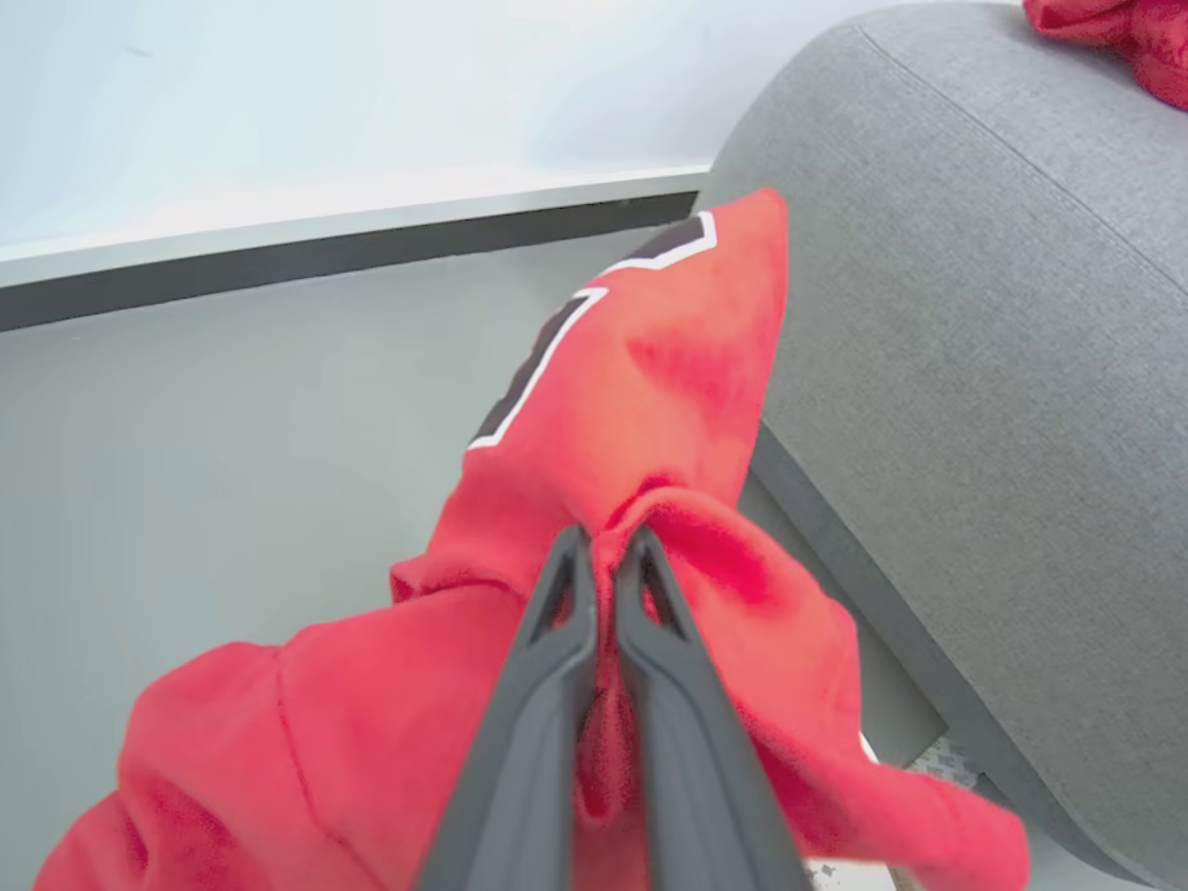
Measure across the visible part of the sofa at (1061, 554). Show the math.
True size ≈ 49.0 cm
Edges: (1061, 48), (1061, 844)
Apparent size = 844 - 48 = 796 px
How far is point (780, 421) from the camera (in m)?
0.463
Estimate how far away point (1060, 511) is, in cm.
32.2
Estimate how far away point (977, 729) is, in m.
0.427
